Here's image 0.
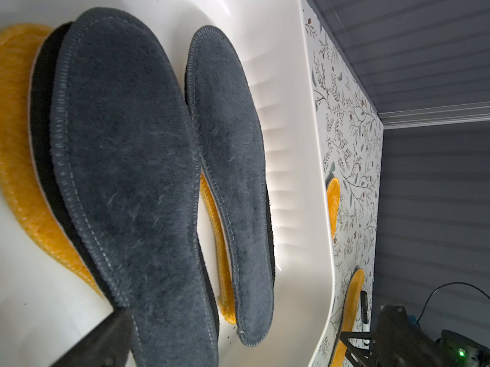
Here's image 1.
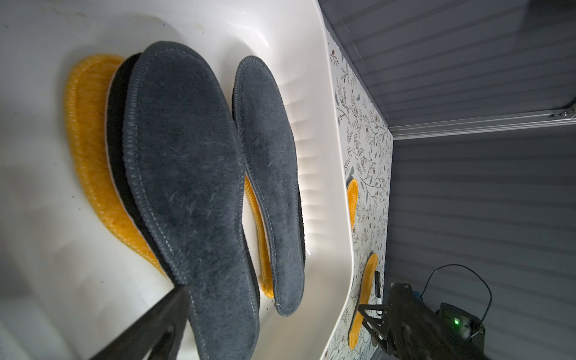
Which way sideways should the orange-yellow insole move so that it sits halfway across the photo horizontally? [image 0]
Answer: Right
